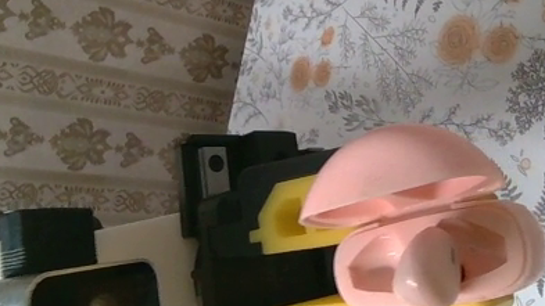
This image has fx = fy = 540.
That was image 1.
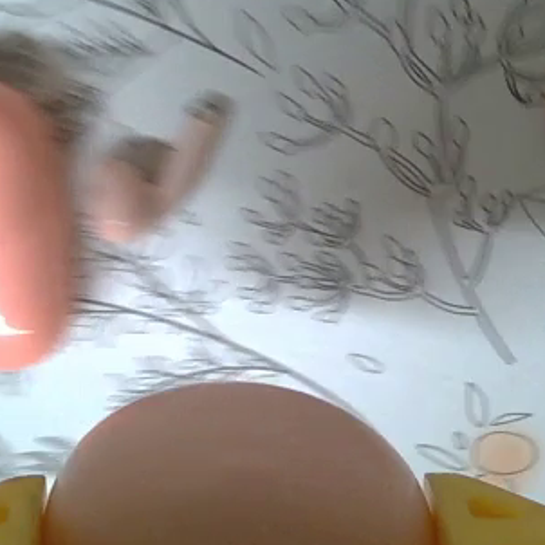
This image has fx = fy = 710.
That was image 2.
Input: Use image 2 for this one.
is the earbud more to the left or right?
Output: left
